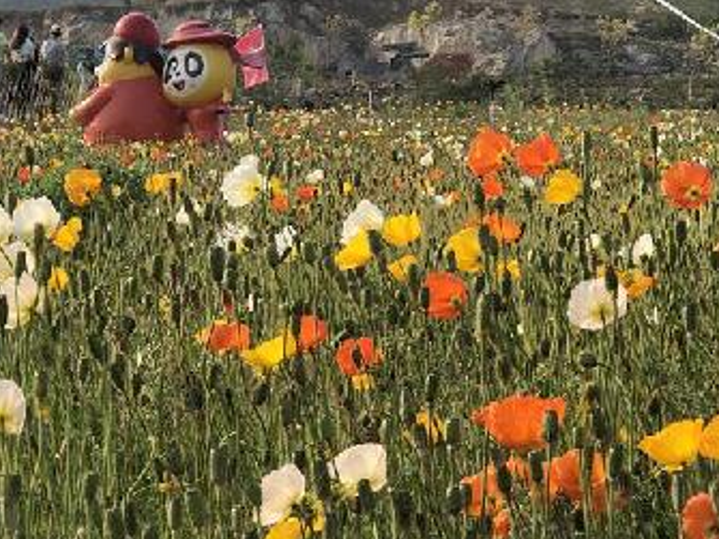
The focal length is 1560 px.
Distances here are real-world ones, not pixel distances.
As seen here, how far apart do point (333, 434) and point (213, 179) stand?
496cm

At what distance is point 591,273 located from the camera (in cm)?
310

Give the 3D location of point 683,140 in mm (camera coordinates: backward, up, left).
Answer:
(-10837, 894, -2248)

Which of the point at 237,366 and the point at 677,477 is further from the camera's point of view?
the point at 237,366

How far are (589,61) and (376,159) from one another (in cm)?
2658

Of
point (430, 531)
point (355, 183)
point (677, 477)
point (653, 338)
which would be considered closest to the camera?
point (677, 477)

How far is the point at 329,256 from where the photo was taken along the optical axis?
11.7 feet

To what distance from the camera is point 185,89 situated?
1185cm

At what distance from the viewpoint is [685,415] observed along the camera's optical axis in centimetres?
304

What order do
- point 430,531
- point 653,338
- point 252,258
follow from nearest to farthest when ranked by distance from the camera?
point 430,531 < point 653,338 < point 252,258

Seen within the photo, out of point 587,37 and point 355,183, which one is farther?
point 587,37

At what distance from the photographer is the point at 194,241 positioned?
4217 millimetres

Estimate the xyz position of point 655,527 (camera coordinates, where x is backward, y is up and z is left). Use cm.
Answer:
(-244, -40, -46)

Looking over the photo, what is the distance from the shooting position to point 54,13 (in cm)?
4946

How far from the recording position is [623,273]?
293cm

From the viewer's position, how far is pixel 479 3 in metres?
45.2

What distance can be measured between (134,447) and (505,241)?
2.72 ft

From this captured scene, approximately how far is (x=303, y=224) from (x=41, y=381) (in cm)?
239

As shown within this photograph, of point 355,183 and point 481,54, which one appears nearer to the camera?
point 355,183

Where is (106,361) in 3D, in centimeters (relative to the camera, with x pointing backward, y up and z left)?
(-250, -15, 41)

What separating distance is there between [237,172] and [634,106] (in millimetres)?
19072

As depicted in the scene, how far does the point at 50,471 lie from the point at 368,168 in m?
5.80

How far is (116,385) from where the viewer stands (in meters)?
2.70
